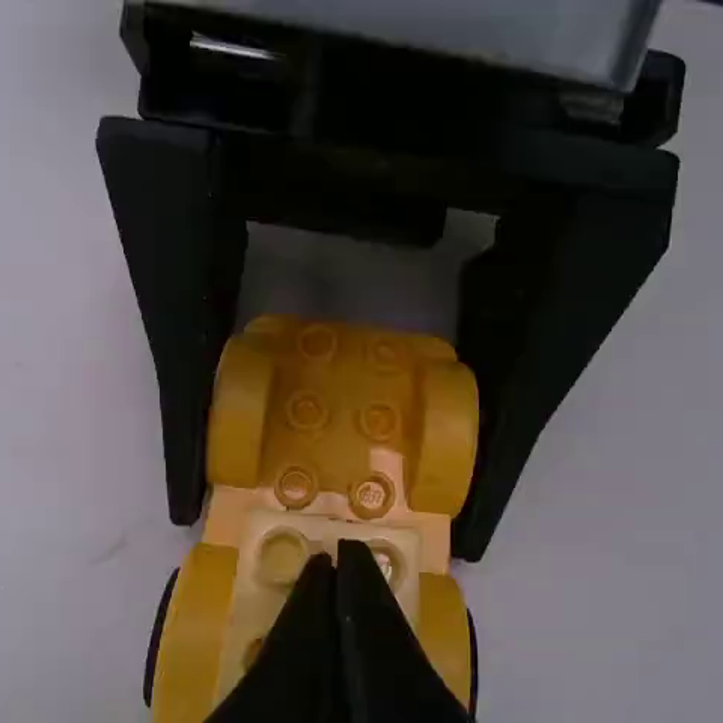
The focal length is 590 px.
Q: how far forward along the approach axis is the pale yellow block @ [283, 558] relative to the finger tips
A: 11mm
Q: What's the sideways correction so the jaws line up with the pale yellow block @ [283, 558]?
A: 10mm left
